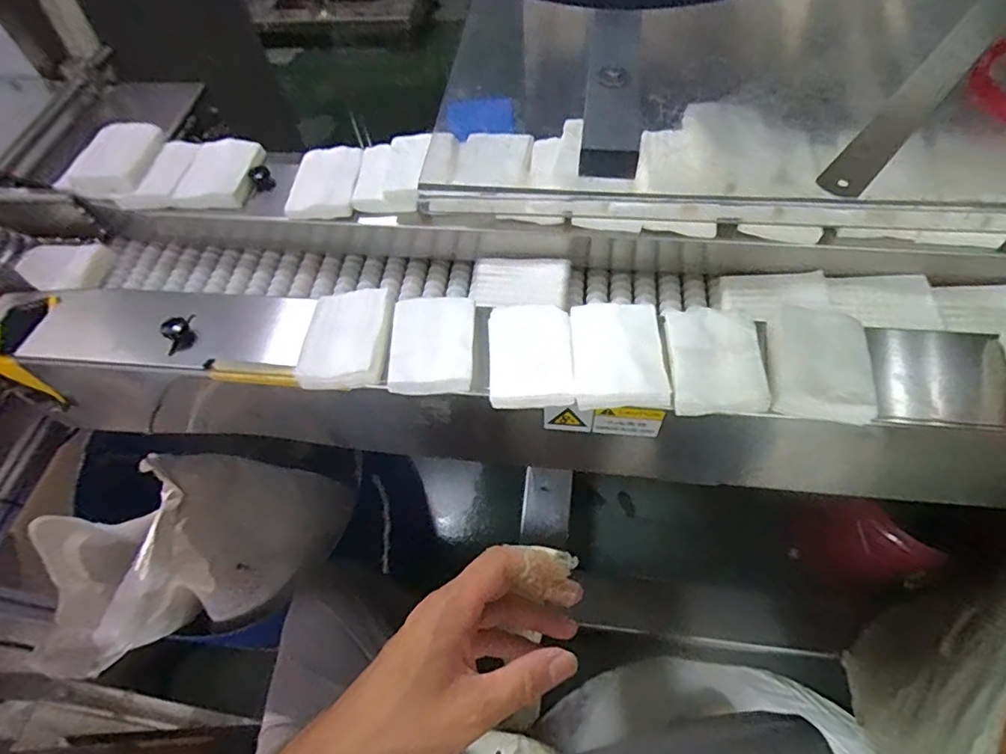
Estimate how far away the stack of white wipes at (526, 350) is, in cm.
46.9
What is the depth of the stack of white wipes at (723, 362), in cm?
45.0
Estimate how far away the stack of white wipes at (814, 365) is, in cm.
44.5
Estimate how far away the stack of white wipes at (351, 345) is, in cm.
48.7
